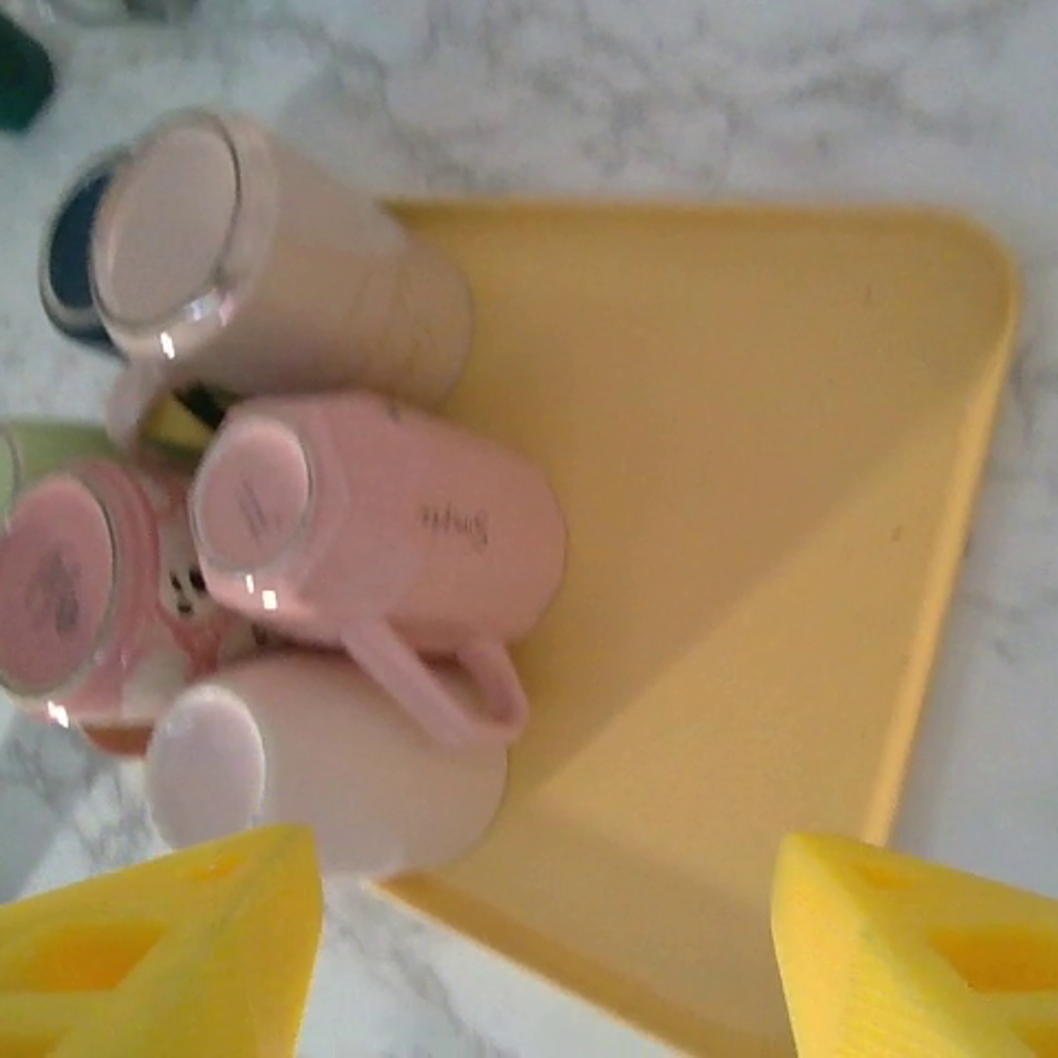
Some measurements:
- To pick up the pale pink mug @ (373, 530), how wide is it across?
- Approximately 2.9 inches
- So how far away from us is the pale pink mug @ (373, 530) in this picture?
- Approximately 9.2 inches
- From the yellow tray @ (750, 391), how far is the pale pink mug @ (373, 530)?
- Approximately 5.4 inches
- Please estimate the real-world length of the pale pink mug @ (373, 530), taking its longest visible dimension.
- Approximately 4.8 inches
